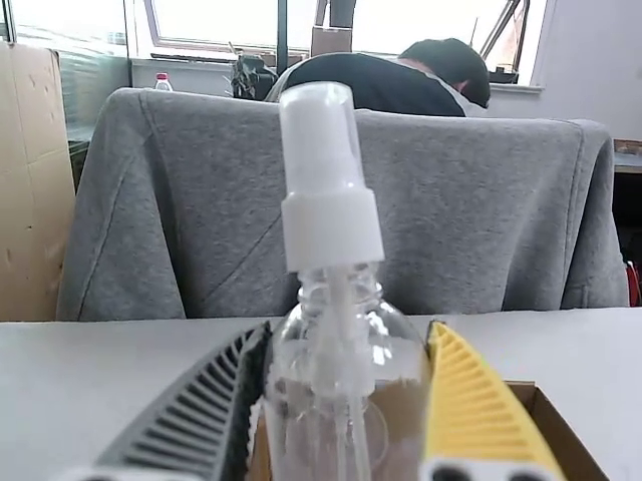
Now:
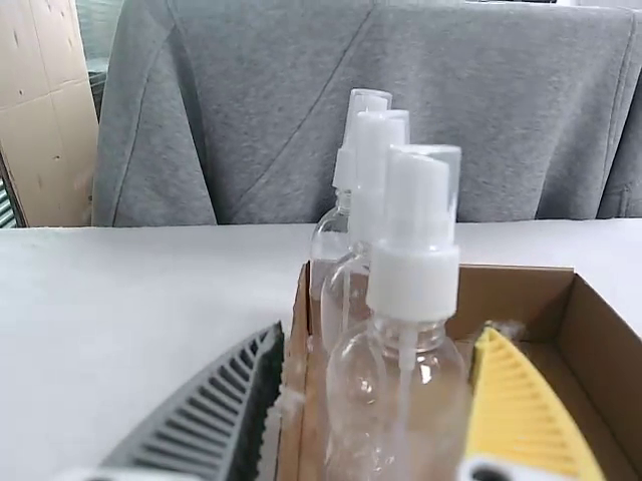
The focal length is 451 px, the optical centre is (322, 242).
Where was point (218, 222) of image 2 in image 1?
[187, 316]
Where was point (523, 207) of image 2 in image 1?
[488, 302]
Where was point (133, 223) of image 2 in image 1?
[100, 318]
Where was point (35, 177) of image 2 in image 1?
[5, 249]
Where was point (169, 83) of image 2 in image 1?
[143, 186]
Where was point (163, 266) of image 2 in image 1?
[126, 369]
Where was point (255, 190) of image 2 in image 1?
[226, 286]
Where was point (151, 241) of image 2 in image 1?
[117, 338]
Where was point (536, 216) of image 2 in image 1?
[501, 308]
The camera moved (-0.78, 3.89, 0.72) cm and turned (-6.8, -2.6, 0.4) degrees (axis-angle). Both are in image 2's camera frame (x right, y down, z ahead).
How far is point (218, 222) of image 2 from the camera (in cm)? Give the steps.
In image 1: (187, 316)
Lens distortion: small
With the camera's turn undone = (187, 316) rotated by (6.8, 2.6, -0.4) degrees = (211, 262)
Shift in y = 262 - 222 = 40 px
Pixels from centre = 262 - 242 = 20 px
Depth = (focal length * move down - pixels from centre * move ahead) / shift = (451 * 3.89 - 20 * 0.72) / 40 = (1754.39 - 14.4) / 40 = 1739.99 / 40 = 43.5 cm
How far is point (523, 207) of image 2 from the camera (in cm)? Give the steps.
In image 1: (488, 302)
Lens distortion: small
With the camera's turn undone = (488, 302) rotated by (6.8, 2.6, -0.4) degrees = (510, 247)
Shift in y = 247 - 207 = 40 px
Pixels from centre = 247 - 242 = 5 px
Depth = (focal length * move down - pixels from centre * move ahead) / shift = (451 * 3.89 - 5 * 0.72) / 40 = (1754.39 - 3.6) / 40 = 1750.79 / 40 = 43.8 cm
